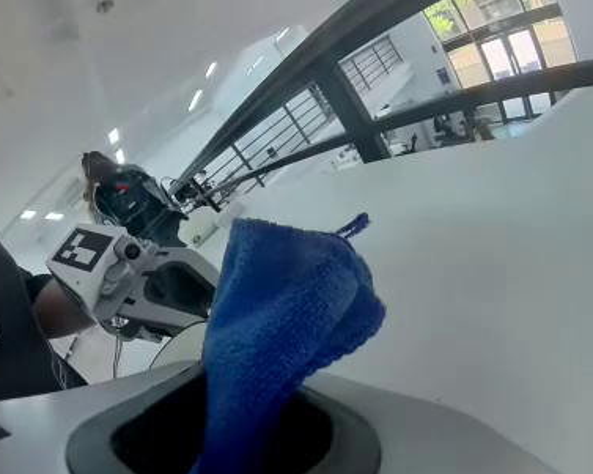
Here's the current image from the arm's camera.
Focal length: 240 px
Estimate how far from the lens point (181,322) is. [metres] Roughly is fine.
Point (181,322) lies at roughly 0.18m from the camera.
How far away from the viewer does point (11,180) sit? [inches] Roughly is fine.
From the lens, point (11,180) is about 68in away.
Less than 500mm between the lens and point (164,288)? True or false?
True
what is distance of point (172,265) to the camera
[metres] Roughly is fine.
The distance between the lens and point (172,265) is 0.22m.
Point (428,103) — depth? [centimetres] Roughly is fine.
In camera coordinates, point (428,103) has a depth of 42cm.
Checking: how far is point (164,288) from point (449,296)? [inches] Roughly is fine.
The direct distance between point (164,288) and point (449,296) works out to 10in.
